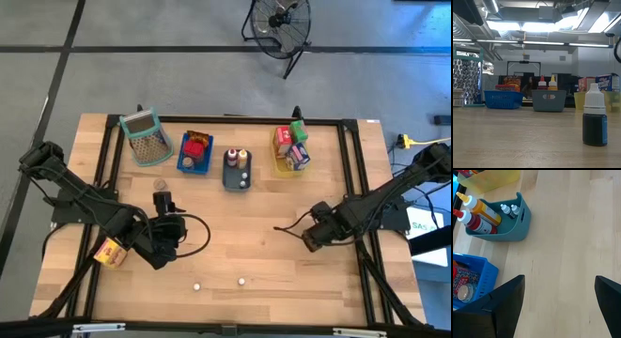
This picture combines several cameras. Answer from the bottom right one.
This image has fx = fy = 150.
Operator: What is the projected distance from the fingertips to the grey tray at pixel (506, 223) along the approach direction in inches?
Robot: About 12.0 inches along the axis.
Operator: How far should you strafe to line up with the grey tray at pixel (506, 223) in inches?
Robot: That's 4.4 inches to the left.
